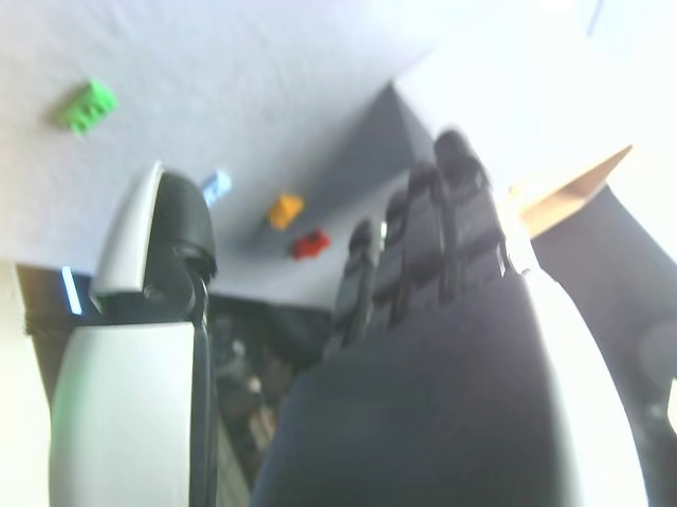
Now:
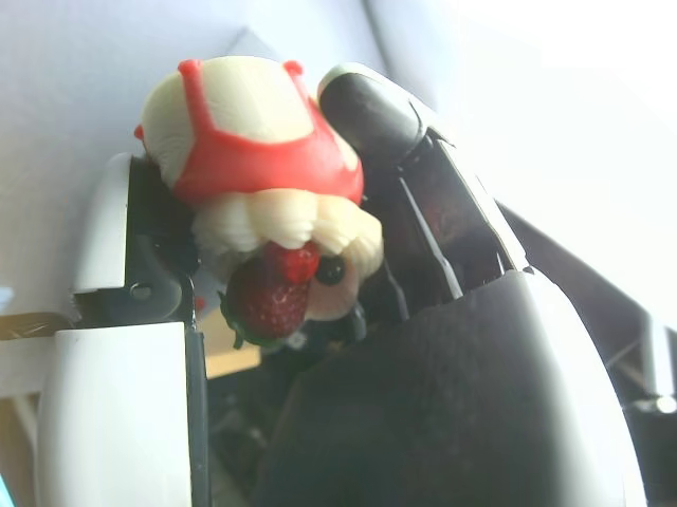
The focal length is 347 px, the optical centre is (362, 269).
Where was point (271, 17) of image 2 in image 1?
out of view
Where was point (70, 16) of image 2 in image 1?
out of view
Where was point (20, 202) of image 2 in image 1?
[288, 97]
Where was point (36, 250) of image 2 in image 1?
[267, 148]
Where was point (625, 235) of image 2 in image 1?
out of view
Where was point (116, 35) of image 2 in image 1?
out of view
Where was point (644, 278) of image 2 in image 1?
out of view
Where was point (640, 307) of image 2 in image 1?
out of view
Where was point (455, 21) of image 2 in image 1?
out of view
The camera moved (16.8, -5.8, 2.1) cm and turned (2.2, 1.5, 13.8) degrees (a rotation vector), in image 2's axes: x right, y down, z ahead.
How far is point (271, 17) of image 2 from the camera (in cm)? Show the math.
Same point in image 1: out of view, so can't triangulate
Depth by eye: about 30.1 cm
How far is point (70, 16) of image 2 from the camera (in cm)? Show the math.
Same point in image 1: out of view, so can't triangulate
Depth by eye: about 21.0 cm
